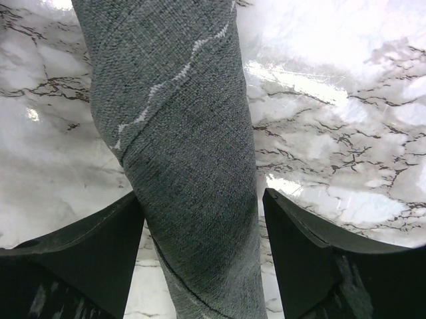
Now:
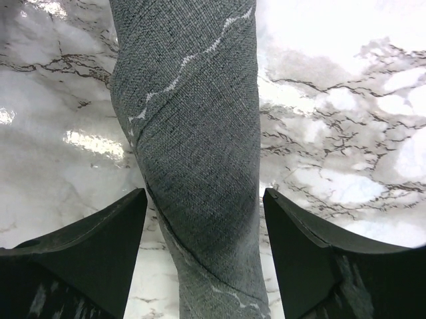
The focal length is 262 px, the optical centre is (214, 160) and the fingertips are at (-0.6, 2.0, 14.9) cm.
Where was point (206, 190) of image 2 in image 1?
[191, 221]
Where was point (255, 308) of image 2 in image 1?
out of view
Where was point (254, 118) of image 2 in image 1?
[245, 139]
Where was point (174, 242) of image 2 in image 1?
[164, 266]
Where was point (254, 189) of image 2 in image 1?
[249, 214]
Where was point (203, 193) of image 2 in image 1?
[187, 223]
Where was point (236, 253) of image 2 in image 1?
[228, 281]
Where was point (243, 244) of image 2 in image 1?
[237, 270]
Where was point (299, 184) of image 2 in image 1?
[303, 203]
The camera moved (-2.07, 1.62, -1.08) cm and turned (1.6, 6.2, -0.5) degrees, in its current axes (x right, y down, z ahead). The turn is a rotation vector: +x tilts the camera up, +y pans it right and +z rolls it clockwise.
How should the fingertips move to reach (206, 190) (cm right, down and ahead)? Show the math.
Match in image 1: (191, 221)
Lens distortion: small
Corrected for the turn = (191, 221) rotated by (-1.6, -6.2, 0.5) degrees = (161, 229)
Shift in x = 161 − 206 = -45 px
Pixels from centre = 161 − 214 = -53 px
Depth = (focal length × move right − pixels from centre × move ahead) / shift = (262 × (-2.07) − (-53) × (-1.08)) / (-45) = (-542.34 − 57.24) / (-45) = -599.58 / (-45) = 13.3 cm
Right of the camera = (x − centre x) × depth / focal length = (206 − 214) × 13.3 / 262 = -0.4 cm
Down from the camera = (y − centre y) × depth / focal length = (190 − 160) × 13.3 / 262 = 1.5 cm
Offset = (right, down, depth) − fingertips = (-0.4, 1.5, 13.3) − (-0.6, 2.0, 14.9) = (0.2, -0.5, -1.6) cm
Between the fingers? maybe
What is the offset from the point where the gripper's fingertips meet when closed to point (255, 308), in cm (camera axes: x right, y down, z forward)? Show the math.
Match in image 1: out of view, so can't triangulate
Depth ≈ 16.5 cm
Right of the camera = (x − centre x) × depth / focal length = (255 − 214) × 16.5 / 262 = 2.6 cm
Down from the camera = (y − centre y) × depth / focal length = (308 − 160) × 16.5 / 262 = 9.3 cm
Offset = (right, down, depth) − fingertips = (2.6, 9.3, 16.5) − (-0.6, 2.0, 14.9) = (3.2, 7.3, 1.6) cm
Between the fingers? no
